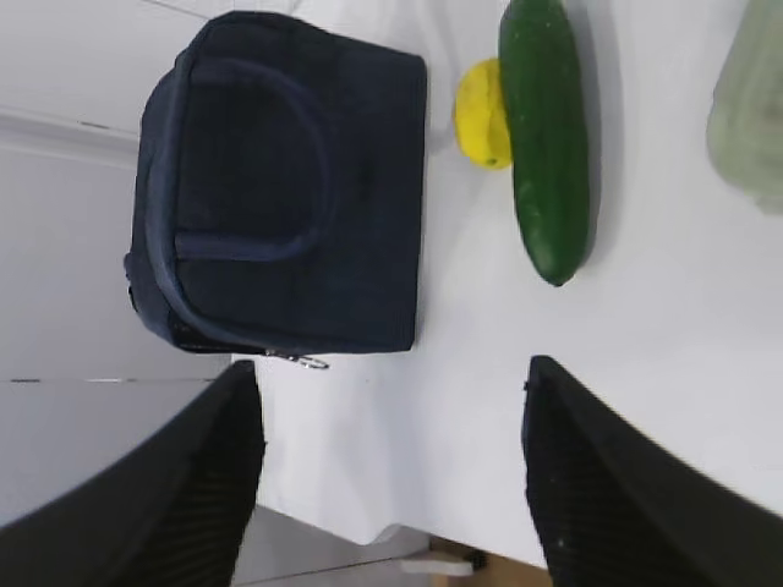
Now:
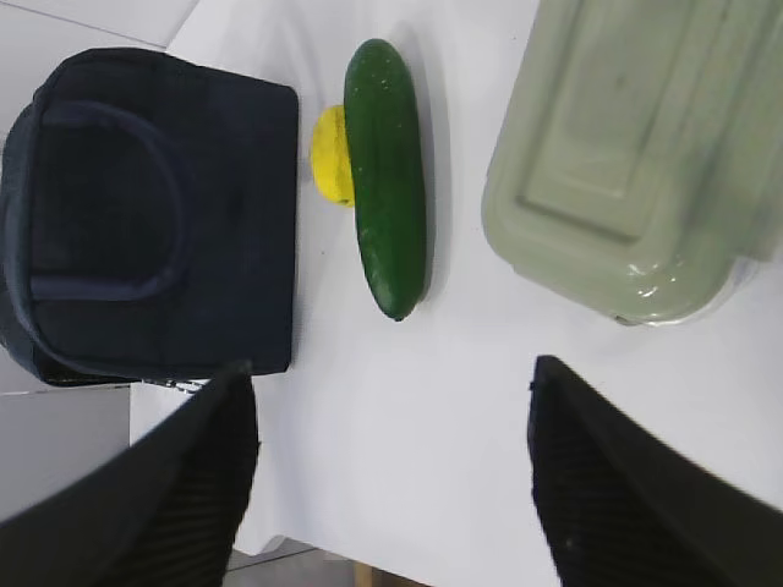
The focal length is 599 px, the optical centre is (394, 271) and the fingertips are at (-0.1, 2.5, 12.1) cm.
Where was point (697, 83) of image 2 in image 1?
out of view
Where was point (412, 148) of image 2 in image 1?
[577, 97]
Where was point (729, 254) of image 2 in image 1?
out of view
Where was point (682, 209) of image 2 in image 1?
out of view
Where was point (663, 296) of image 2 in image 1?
out of view
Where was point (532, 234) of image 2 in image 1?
out of view
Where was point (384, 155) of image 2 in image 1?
[550, 103]
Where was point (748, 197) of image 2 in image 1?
out of view
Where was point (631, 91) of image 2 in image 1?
out of view
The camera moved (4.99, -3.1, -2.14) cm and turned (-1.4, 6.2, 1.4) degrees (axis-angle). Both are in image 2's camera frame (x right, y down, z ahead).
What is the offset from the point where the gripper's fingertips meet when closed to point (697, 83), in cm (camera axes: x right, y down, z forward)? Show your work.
Same point in image 1: out of view, so can't triangulate
Depth ≈ 17.4 cm
Right of the camera = (x - centre x) * depth / focal length = (697 - 394) * 17.4 / 599 = 8.8 cm
Down from the camera = (y - centre y) * depth / focal length = (83 - 271) * 17.4 / 599 = -5.5 cm
Offset = (right, down, depth) - fingertips = (8.8, -5.5, 17.4) - (-0.1, 2.5, 12.1) = (8.9, -8.0, 5.3) cm
Between the fingers? no
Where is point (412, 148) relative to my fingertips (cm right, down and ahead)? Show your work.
Same point in image 1: (577, 97)
Lens distortion: small
Without the rotation = (577, 97) rotated by (1.4, -6.2, -1.4) degrees = (505, 82)
Parallax in x = 505 - 412 = 93 px
Pixels from centre = 505 - 394 = 111 px
Depth = (focal length * move right - pixels from centre * move ahead) / parallax = (599 * 4.99 - 111 * (-2.14)) / 93 = (2989.01 - (-237.54)) / 93 = 3226.55 / 93 = 34.7 cm
Right of the camera = (x - centre x) * depth / focal length = (412 - 394) * 34.7 / 599 = 1.0 cm
Down from the camera = (y - centre y) * depth / focal length = (148 - 271) * 34.7 / 599 = -7.1 cm
Offset = (right, down, depth) - fingertips = (1.0, -7.1, 34.7) - (-0.1, 2.5, 12.1) = (1.1, -9.6, 22.6) cm
Between the fingers? no
